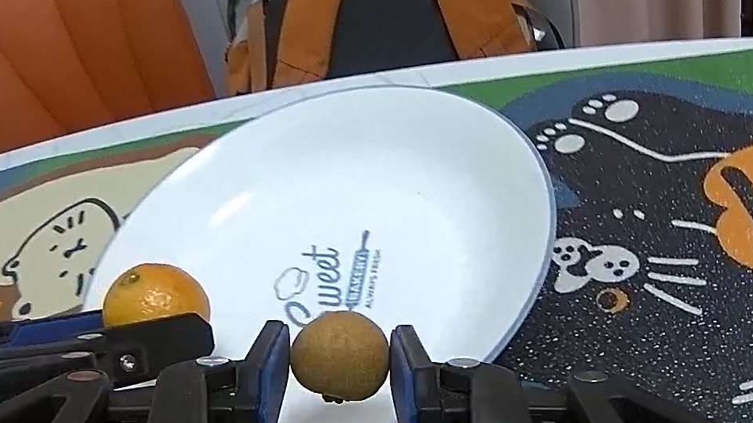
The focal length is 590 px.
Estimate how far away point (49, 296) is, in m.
0.331
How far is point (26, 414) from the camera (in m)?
0.077
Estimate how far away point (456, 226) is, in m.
0.249
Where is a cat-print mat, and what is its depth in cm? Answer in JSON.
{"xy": [722, 306], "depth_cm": 18.6}
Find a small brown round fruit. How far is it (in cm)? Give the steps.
Pixel: (339, 356)
Edges: (340, 311), (340, 402)
Size in pixels = 402 - 311 = 91 px
Actual size ≈ 2.2 cm
Distance from the camera = focal length * actual size / size in pixels = 590 * 2.2 / 91 = 14.3 cm
